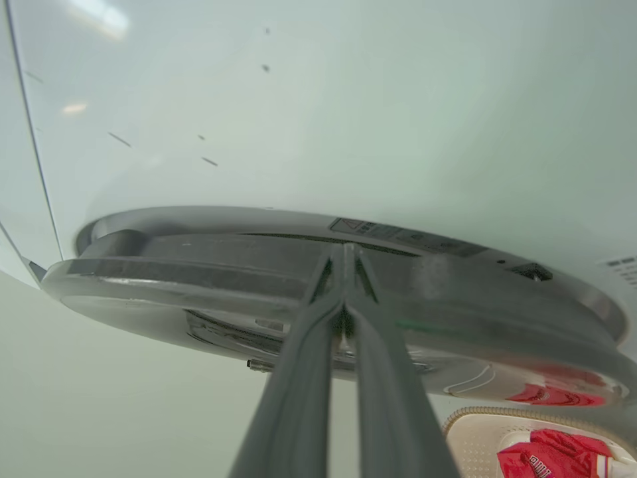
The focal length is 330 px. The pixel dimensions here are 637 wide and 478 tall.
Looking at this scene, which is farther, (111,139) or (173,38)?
(111,139)

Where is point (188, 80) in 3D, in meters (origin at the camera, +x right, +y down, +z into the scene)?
(-0.037, -0.045, 0.094)

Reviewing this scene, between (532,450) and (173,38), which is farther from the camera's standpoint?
(532,450)

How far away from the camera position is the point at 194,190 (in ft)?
0.469

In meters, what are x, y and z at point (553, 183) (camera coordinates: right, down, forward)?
(0.078, -0.019, 0.104)

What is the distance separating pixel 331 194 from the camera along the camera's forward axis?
0.129m

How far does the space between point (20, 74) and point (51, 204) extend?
9.9 centimetres

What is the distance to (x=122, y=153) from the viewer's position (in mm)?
130

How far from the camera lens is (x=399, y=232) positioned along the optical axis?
14.2cm

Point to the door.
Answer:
(182,266)

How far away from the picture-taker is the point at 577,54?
67 millimetres

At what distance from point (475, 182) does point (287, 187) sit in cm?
6.9

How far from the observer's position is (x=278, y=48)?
0.263 ft

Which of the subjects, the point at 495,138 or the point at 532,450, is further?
the point at 532,450

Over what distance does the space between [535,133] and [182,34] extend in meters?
0.098

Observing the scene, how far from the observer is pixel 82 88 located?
0.340 feet

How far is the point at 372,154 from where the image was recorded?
10.6 cm

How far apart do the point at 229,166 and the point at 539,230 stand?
0.126m
